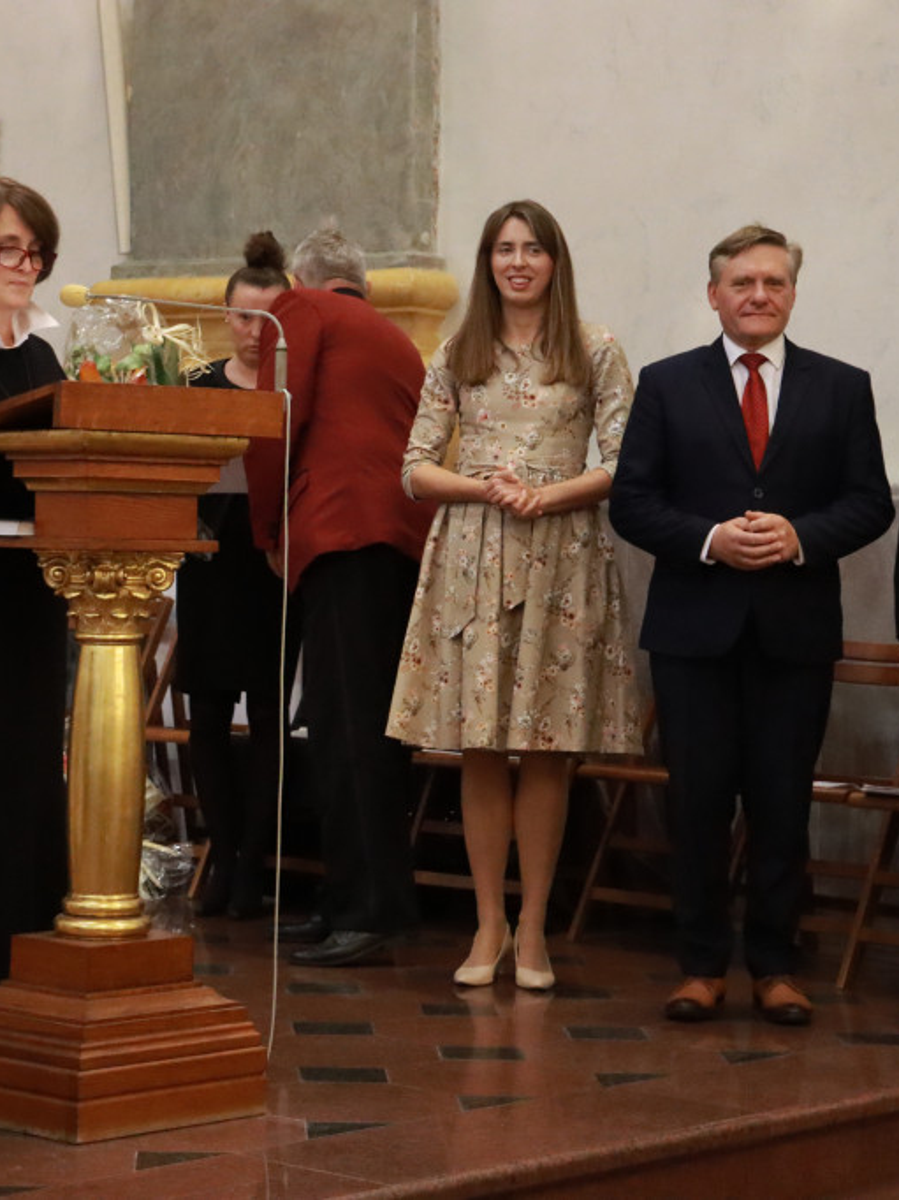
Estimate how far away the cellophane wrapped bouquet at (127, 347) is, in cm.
409.0
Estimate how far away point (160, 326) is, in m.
3.873
